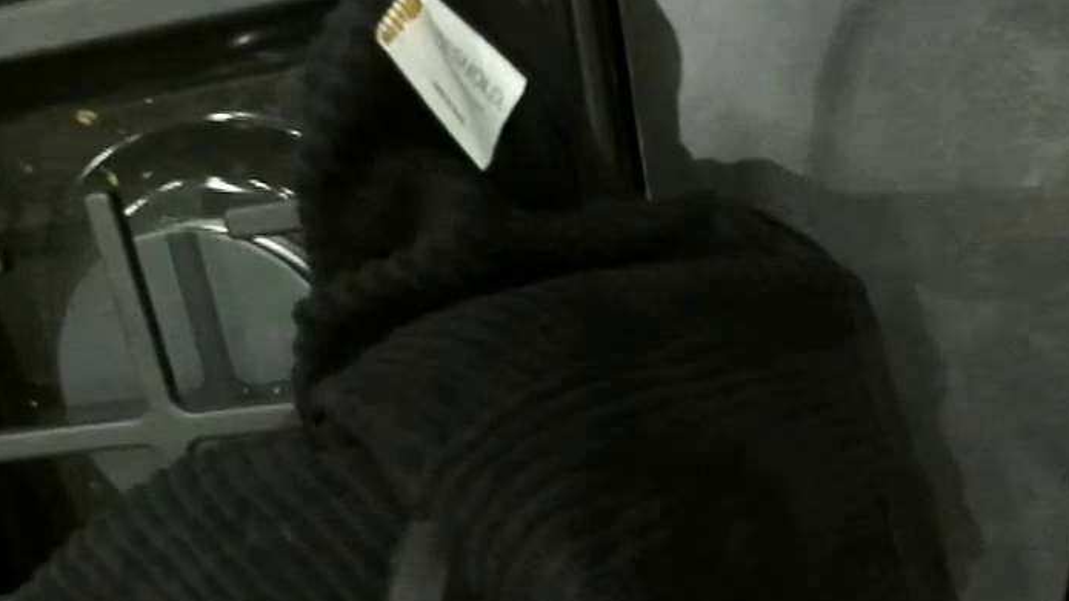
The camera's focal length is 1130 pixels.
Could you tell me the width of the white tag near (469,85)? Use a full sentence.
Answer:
A grasp on the white tag near (469,85) requires a jaw opening of about 2.2 cm.
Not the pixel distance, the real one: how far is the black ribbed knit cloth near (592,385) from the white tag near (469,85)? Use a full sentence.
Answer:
Going straight from the black ribbed knit cloth near (592,385) to the white tag near (469,85) covers 8.6 cm.
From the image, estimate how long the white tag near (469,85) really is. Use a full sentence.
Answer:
At full length, the white tag near (469,85) measures close to 3.8 cm.
